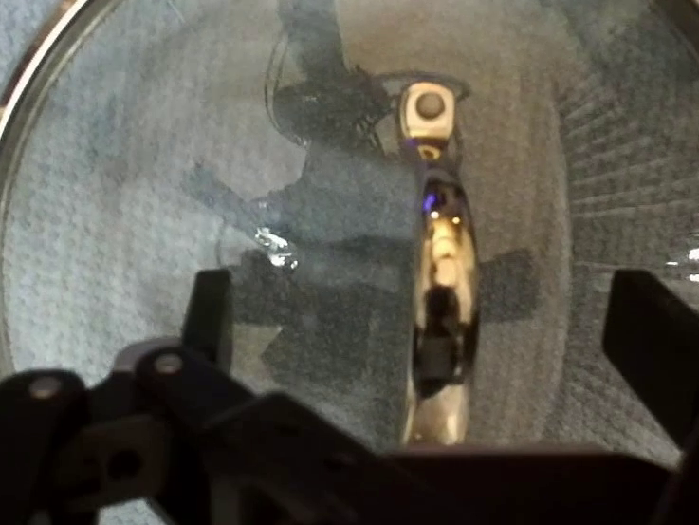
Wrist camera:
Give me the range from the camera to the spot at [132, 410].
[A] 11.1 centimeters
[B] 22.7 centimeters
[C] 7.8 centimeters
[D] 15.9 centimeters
[A]
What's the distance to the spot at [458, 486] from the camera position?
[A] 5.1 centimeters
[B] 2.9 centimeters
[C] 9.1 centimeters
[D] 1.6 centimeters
[C]
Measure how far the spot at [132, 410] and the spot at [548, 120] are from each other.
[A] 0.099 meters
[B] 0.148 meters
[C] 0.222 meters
[B]
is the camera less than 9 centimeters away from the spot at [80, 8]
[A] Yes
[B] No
[B]
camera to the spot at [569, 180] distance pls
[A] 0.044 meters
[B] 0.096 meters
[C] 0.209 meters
[C]
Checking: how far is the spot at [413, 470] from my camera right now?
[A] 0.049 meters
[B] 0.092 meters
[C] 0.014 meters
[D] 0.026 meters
[B]
